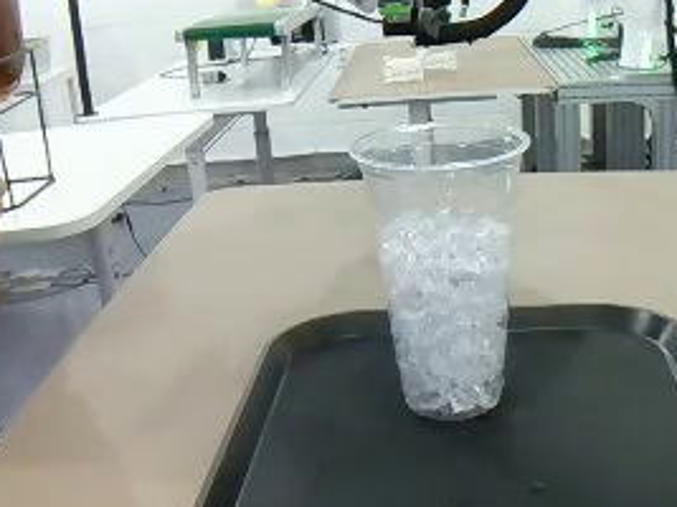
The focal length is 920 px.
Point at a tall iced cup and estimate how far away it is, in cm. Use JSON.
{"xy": [442, 178], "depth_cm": 42.4}
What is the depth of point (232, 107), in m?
2.226
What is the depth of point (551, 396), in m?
0.515
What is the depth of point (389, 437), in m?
0.484
